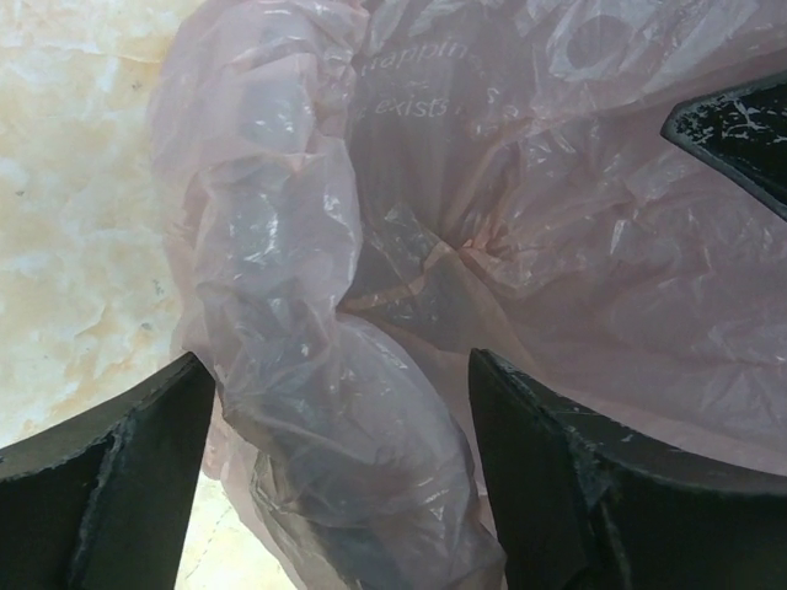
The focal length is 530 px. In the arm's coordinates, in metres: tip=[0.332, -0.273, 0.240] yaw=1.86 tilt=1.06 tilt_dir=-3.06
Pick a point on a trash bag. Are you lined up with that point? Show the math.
Trash bag: at (438, 203)
Spot straight below the gripper: (226, 371)
Error right in the image: about 0.117 m
Error up in the image: about 0.104 m
Image right, in the arm's axes = (cos(yaw), sin(yaw)) = (cos(1.86), sin(1.86)) = (-0.285, 0.958)
Image up, in the arm's axes = (-sin(yaw), cos(yaw)) = (-0.958, -0.285)
Move = error right * image right + error up * image up = 0.117 * (-0.285, 0.958) + 0.104 * (-0.958, -0.285) = (-0.133, 0.082) m
Target = tip + move = (0.332, -0.273) + (-0.133, 0.082) = (0.199, -0.191) m
Length of the move = sqrt((-0.133)^2 + 0.082^2) = 0.156 m
Lined up (within 0.02 m)? 0.156 >= 0.02, so no
